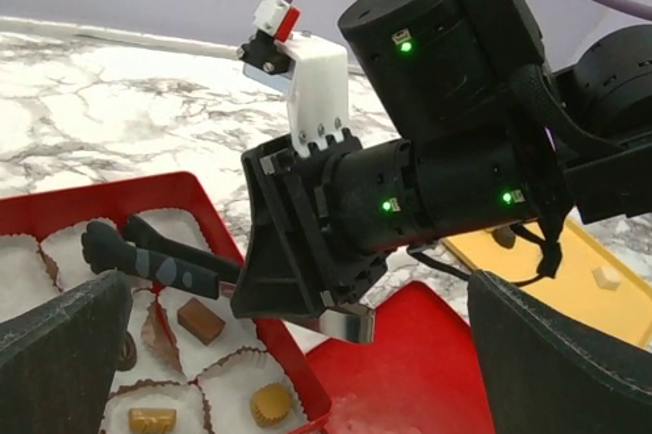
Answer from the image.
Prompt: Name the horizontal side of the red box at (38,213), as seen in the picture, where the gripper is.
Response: right

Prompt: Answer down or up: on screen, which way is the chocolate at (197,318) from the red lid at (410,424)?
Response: up

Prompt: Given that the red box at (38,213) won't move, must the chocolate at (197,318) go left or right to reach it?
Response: left

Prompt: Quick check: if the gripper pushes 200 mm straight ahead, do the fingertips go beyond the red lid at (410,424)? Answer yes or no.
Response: yes

